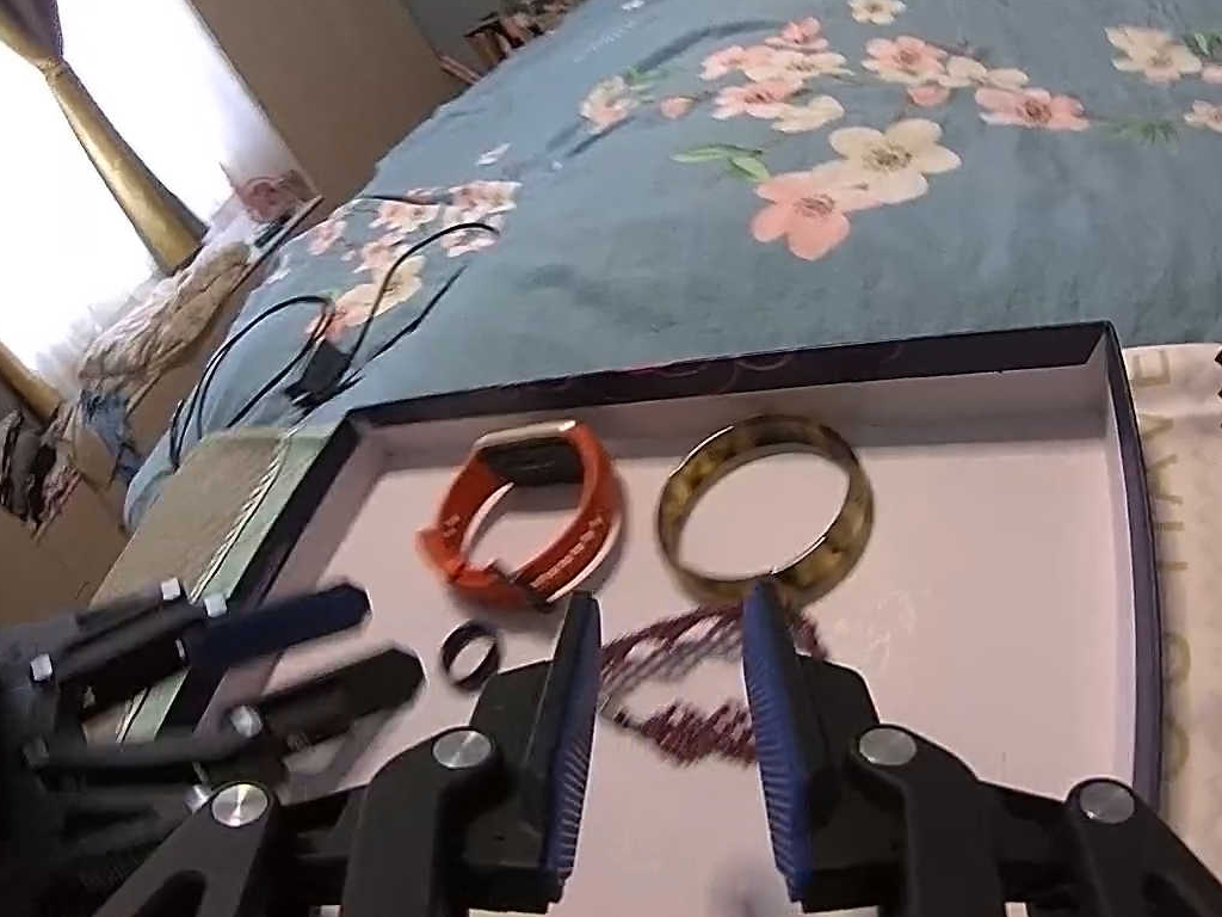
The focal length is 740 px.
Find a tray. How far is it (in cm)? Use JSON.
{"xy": [994, 616], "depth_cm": 16.0}
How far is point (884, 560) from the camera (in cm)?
18.5
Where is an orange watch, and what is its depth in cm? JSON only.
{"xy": [530, 454], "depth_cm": 24.8}
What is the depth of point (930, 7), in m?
0.650
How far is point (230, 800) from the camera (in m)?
0.063
